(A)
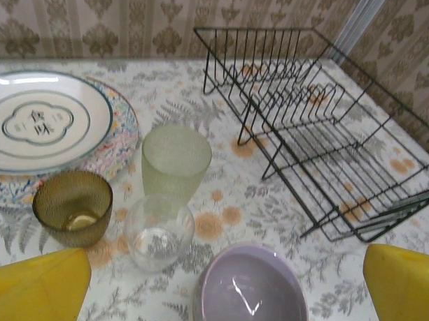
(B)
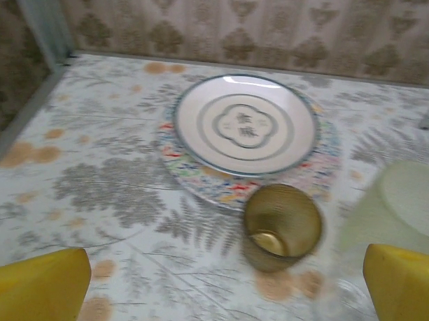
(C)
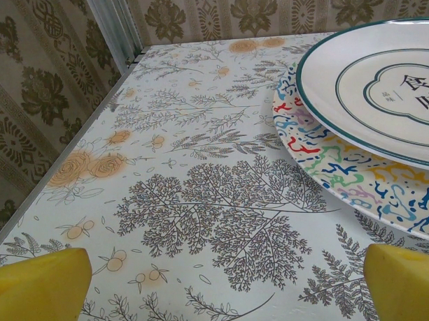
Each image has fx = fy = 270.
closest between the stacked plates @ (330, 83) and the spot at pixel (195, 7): the stacked plates @ (330, 83)
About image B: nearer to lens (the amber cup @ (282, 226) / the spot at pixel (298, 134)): the amber cup @ (282, 226)
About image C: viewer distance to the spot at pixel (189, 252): 18 centimetres
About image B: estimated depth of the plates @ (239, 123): 40 centimetres
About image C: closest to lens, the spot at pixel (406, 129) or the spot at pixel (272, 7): the spot at pixel (406, 129)
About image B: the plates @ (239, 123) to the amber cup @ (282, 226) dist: 16 centimetres
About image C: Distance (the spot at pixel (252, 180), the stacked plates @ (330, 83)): 11 centimetres
